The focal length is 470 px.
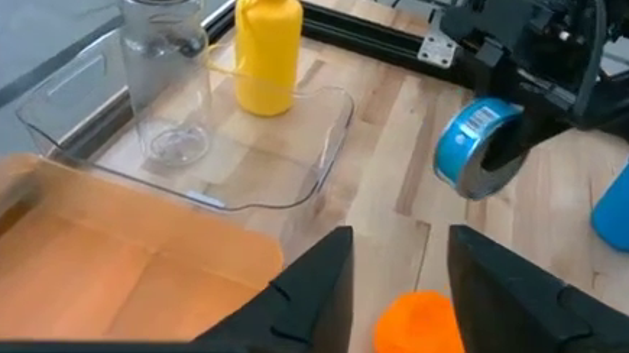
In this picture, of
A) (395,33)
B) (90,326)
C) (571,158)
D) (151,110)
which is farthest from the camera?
(395,33)

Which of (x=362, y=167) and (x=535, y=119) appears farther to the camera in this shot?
(x=362, y=167)

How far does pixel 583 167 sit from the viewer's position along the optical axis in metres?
0.585

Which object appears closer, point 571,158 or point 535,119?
point 535,119

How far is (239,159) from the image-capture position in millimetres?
530

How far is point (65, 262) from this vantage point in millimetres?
420

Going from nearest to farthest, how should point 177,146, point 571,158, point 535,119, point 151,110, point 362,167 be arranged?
1. point 535,119
2. point 151,110
3. point 177,146
4. point 362,167
5. point 571,158

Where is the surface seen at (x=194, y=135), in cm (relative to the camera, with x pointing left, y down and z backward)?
(12.3, -4.3, -49.9)

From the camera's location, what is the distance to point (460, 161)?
0.352m

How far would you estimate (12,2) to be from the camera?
89.30 inches

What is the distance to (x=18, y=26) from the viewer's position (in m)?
2.139

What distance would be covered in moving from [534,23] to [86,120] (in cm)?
40.5

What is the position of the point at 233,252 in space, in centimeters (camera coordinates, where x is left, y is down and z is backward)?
(6.7, 6.3, -40.5)

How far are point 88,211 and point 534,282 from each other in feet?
1.405

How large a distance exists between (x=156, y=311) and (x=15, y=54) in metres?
2.032

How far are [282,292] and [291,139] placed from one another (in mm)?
493

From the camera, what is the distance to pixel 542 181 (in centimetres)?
55.7

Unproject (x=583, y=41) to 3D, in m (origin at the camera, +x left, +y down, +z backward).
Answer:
(-0.189, -0.095, -0.308)

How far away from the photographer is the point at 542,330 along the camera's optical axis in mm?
61

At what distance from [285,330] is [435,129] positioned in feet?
1.877

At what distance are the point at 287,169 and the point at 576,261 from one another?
328 millimetres

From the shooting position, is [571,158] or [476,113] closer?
[476,113]

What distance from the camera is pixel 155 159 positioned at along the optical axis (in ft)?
1.676
